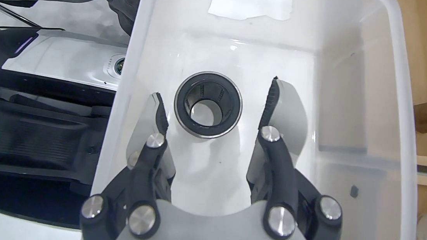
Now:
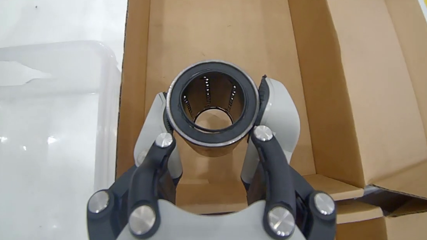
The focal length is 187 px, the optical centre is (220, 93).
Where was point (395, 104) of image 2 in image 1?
out of view
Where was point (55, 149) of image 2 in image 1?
[242, 90]
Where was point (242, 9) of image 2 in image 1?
[402, 6]
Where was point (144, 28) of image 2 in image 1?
hidden
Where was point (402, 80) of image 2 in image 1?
out of view
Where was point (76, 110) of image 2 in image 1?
[263, 59]
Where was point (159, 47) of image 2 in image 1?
hidden
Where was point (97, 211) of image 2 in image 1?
on the gripper
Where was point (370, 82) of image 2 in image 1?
out of view
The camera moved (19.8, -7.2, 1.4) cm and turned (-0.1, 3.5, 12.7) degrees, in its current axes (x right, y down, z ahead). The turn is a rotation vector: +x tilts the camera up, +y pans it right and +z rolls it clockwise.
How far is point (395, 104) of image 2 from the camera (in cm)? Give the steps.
Match in image 1: out of view, so can't triangulate
Depth by eye ≈ 21.8 cm
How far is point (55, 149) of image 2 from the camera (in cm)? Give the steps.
Match in image 1: (242, 90)
Lens distortion: too large to triangulate
Depth by eye ≈ 20.4 cm
